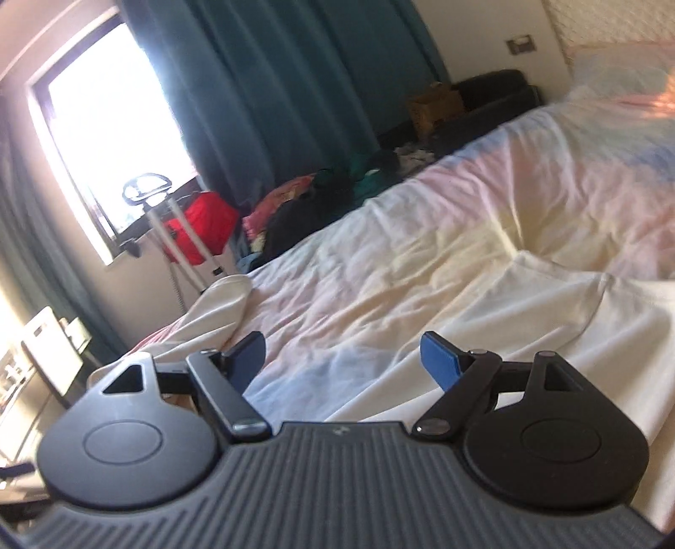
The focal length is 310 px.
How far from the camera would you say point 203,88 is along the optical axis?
128.3 cm

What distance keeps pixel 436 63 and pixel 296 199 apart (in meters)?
1.275

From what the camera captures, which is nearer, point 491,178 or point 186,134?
point 491,178

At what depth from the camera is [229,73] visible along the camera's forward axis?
130.6 centimetres

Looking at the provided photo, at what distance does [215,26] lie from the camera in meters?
1.183

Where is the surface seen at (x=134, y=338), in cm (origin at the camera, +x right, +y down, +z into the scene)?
(-131.1, 46.6, 161.0)

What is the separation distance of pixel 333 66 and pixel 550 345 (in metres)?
1.654

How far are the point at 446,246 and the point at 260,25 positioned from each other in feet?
5.157

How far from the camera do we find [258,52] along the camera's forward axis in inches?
51.01

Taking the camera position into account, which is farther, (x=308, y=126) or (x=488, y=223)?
(x=308, y=126)

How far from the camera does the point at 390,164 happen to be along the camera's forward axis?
4.035ft

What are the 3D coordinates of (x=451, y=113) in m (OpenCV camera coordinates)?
(0.540, -0.760, 1.399)

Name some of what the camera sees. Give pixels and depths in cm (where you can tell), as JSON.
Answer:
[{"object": "red bag", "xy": [202, 224], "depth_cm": 124.7}, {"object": "sleeve", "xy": [219, 308], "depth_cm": 54.2}, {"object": "pastel tie-dye cover", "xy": [464, 203]}]

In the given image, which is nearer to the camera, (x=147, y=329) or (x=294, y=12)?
(x=294, y=12)

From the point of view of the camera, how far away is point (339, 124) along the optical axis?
1538 millimetres

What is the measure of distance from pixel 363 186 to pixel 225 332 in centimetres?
82.9

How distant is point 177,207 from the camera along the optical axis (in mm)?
1181

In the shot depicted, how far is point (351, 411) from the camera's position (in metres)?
0.268
